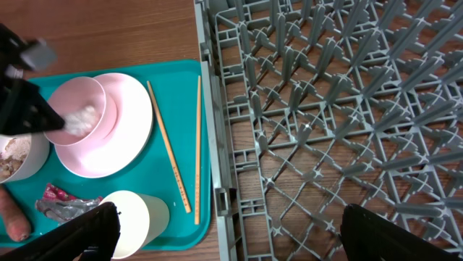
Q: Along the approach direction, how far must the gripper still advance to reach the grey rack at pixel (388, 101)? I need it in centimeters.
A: about 23.4 cm
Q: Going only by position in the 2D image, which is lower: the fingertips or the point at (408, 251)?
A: the point at (408, 251)
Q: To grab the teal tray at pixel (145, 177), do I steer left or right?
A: left
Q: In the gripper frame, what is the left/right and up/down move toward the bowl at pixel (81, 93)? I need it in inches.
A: left by 10.3 in / down by 1.6 in
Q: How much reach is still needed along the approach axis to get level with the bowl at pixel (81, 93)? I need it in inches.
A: about 12.7 in
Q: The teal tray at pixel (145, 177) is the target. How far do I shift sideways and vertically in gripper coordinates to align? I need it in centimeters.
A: left by 13.7 cm / down by 15.7 cm
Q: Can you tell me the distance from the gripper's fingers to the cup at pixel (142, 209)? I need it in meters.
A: about 0.217 m
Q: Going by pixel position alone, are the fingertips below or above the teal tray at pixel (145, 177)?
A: below
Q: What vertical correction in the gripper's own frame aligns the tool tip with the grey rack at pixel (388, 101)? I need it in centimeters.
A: down by 2.7 cm
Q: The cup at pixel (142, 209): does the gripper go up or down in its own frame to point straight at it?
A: down
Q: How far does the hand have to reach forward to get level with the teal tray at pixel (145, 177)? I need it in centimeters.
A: about 23.8 cm
